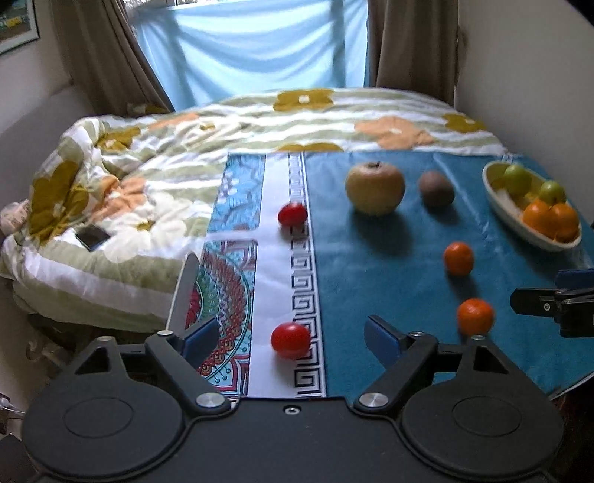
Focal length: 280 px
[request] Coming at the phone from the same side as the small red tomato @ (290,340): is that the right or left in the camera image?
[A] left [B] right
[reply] B
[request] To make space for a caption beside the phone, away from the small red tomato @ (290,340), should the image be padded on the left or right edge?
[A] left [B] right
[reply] A
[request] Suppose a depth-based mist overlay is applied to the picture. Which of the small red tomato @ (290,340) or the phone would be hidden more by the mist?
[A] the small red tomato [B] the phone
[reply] B
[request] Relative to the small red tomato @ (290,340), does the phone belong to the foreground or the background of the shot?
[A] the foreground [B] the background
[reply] B
